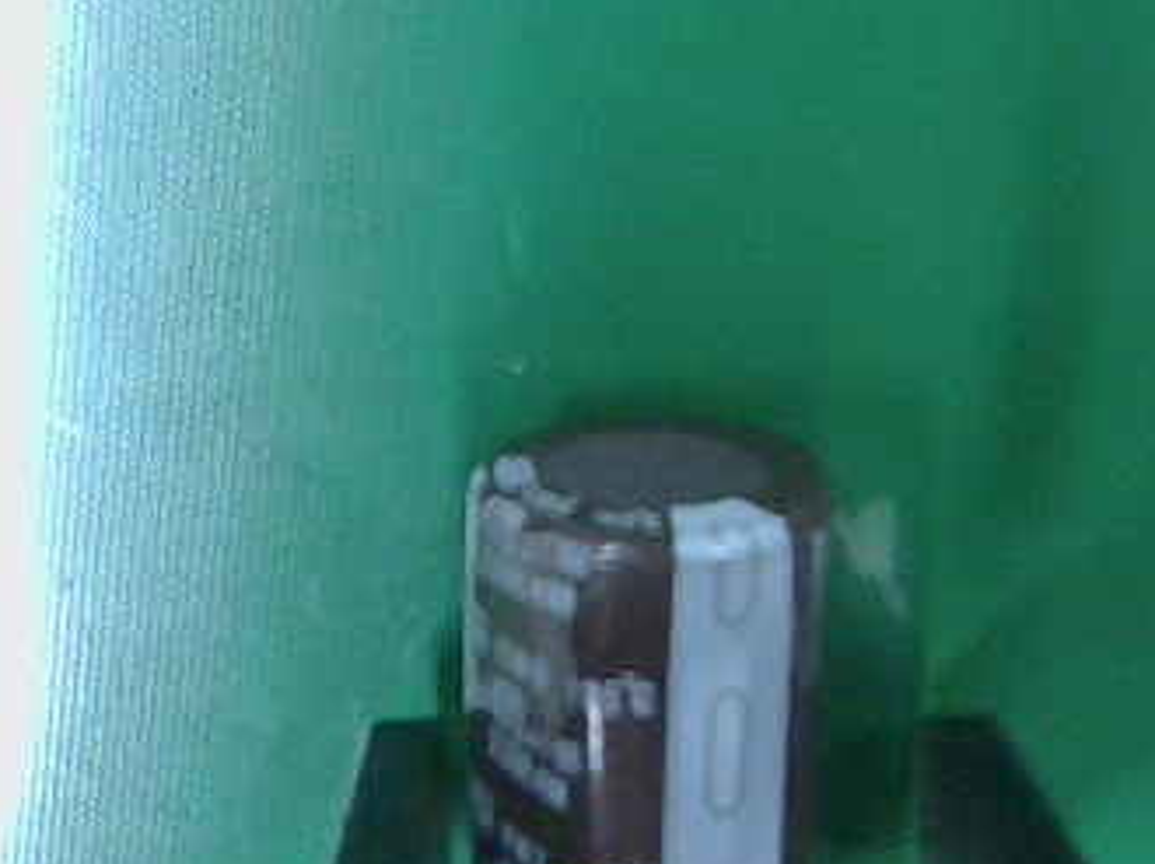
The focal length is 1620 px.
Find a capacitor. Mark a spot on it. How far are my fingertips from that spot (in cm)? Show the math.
Where the fingertips would meet: pixel (680, 807), depth ≈ 16.0 cm
Capacitor: pixel (645, 557), depth ≈ 12.7 cm
Forward = object depth - fingertip depth = 12.7 - 16.0 = -3.3 cm
Right of the fingertips ≈ -0.5 cm
Down from the fingertips ≈ -3.2 cm
Straight-line distance = √(forward² + right² + down²) = √((-3.3)² + (-0.5)² + (-3.2)²) = 4.6 cm
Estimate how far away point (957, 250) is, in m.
0.147
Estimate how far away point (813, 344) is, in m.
0.150
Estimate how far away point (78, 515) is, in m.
0.159
